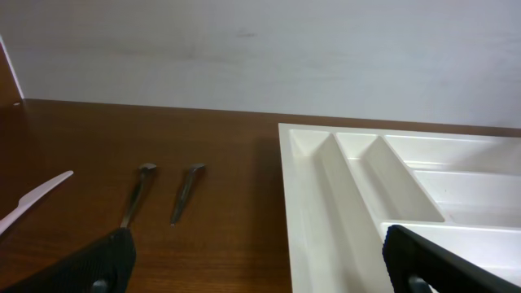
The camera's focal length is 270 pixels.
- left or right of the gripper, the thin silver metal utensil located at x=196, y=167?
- I'm going with left.
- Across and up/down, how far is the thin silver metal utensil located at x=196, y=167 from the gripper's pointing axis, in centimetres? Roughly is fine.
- Move 10 cm to the left and 14 cm down.
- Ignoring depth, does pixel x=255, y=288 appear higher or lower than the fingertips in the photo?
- Pixel x=255, y=288 is lower in the photo.
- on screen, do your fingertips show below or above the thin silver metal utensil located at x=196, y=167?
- The fingertips appear below the thin silver metal utensil located at x=196, y=167 in the image.
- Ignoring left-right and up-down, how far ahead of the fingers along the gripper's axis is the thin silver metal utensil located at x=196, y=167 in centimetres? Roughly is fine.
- 29 cm ahead.
